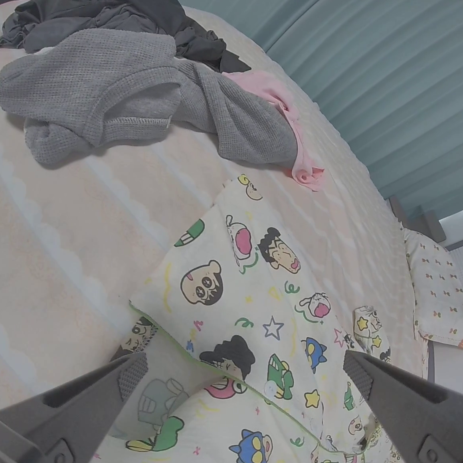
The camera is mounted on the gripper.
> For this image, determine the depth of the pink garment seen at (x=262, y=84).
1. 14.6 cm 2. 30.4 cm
2
